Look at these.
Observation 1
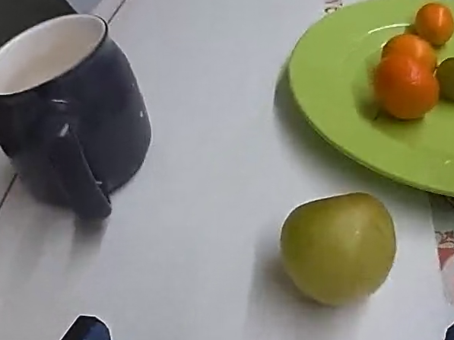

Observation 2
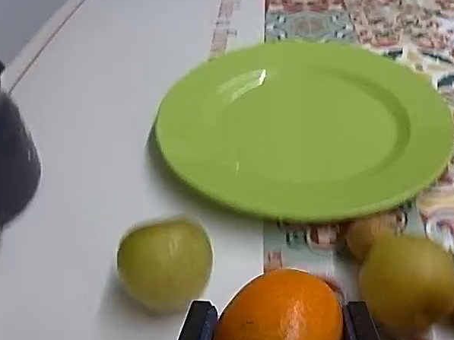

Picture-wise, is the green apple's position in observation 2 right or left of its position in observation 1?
left
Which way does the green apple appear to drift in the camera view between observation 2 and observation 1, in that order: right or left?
right
